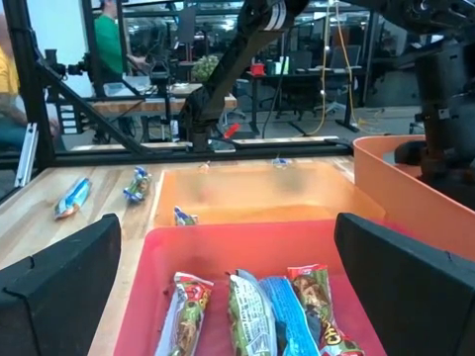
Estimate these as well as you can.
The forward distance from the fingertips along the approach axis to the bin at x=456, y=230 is 13 cm.
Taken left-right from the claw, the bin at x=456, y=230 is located 18 cm right.
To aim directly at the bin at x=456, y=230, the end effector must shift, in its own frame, down.
